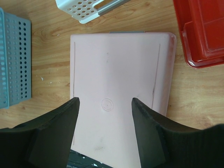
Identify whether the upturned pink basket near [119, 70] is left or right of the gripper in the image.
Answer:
right
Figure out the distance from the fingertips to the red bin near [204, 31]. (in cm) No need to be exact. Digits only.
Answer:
17
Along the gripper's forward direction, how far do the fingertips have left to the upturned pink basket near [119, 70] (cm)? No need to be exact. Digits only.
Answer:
9
